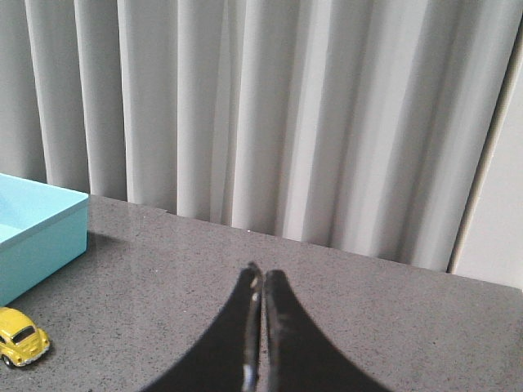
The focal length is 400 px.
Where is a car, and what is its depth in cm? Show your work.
Pixel: (24, 342)
Opposite edges: (25, 314), (25, 365)
Size in pixels = 365 - 314 = 51 px
Physical size ≈ 5.8 cm
Distance = focal length × physical size / size in pixels = 400 × 5.8 / 51 = 45.5 cm
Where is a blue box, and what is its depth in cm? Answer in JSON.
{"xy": [38, 252], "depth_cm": 57.3}
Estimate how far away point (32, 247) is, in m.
0.558
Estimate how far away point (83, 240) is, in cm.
66.5
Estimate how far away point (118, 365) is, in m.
0.477
